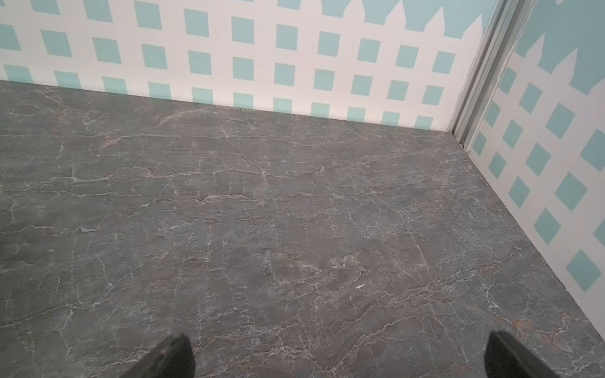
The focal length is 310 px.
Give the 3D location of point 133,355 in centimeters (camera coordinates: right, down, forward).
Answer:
(-9.8, 9.2, 20.0)

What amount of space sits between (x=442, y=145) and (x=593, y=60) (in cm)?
19.0

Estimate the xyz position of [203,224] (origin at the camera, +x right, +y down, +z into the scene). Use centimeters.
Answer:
(-8.3, 2.8, 28.2)

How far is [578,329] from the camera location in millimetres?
228

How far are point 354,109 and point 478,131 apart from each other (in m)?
0.21

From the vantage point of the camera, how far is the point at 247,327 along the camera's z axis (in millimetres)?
217

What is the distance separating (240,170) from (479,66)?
1.244 feet

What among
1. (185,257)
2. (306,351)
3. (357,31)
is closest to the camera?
(306,351)

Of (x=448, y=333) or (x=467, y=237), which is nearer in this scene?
(x=448, y=333)

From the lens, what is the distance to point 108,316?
0.22 meters

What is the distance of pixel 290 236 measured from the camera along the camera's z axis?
27.9 cm

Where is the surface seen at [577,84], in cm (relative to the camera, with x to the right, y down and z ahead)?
(30.1, -10.8, 30.2)

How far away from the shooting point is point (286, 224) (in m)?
0.29

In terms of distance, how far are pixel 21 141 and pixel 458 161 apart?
496mm

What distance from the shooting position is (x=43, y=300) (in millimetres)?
222

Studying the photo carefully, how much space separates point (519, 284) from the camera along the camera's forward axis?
25.8 cm

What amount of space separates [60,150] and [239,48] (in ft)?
0.79

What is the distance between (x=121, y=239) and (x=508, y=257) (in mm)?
342

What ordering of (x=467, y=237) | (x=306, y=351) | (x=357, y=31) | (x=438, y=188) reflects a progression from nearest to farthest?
(x=306, y=351), (x=467, y=237), (x=438, y=188), (x=357, y=31)

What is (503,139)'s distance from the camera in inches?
16.43

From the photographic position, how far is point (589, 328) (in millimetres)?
230

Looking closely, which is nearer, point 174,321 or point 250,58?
point 174,321

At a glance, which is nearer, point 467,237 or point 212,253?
point 212,253
